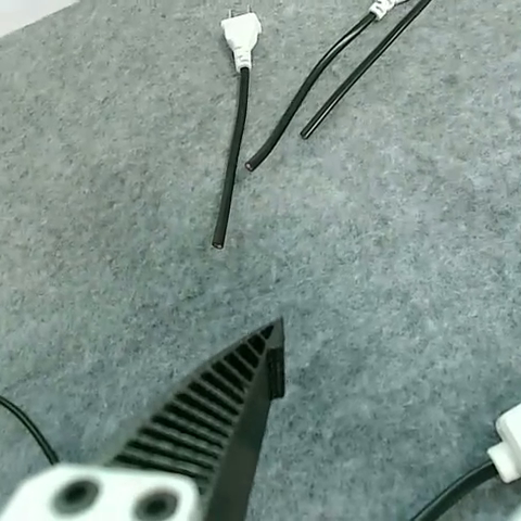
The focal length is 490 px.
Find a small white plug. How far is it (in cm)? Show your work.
Pixel: (241, 29)
Opposite edges: (229, 46), (258, 36)
Size in pixels = √((258 - 229)² + (46 - 36)²) = 31 px
True size ≈ 1.8 cm
Distance from the camera = focal length · true size / size in pixels = 490 · 1.8 / 31 = 28.5 cm
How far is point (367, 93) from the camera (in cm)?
26.3
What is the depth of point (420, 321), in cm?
20.4
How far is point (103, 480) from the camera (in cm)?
7.6
